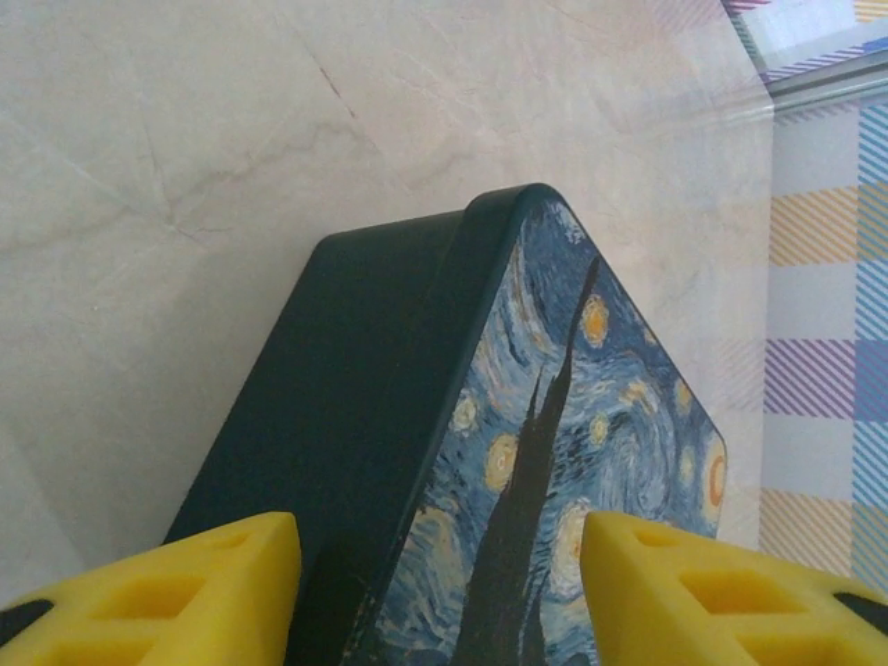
(1) How far must the end effector travel sideways and vertically to aim directly at the box at column 418, row 458 in metres?
Solution: 0.004 left / 0.013 up
(2) how far is the box at column 418, row 458 in front of gripper along the direction its pointing
(Unit: metres)
Solution: 0.005
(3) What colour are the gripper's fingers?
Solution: Bright yellow
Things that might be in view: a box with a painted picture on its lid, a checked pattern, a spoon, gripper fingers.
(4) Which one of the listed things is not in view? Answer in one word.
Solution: Spoon
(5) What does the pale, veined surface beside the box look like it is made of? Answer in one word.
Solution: Marble
